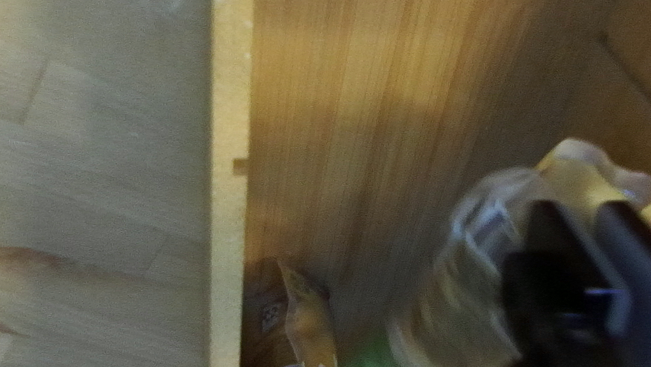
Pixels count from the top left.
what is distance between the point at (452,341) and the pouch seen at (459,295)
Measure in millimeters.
Best guess: 18 mm.
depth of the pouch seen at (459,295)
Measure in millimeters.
The depth is 181 mm.
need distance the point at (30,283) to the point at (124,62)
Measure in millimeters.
It's about 114 mm.
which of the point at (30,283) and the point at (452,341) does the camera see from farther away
I'd go with the point at (30,283).
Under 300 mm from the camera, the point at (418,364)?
yes
